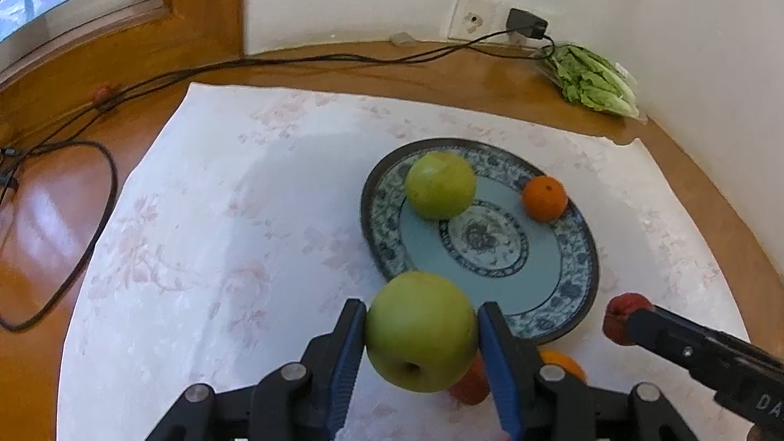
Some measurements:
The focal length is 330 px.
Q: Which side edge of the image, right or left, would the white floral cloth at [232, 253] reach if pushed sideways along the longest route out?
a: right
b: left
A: a
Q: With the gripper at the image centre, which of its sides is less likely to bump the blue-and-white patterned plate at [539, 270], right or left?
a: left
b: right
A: a
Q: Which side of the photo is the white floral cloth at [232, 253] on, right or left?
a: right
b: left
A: b
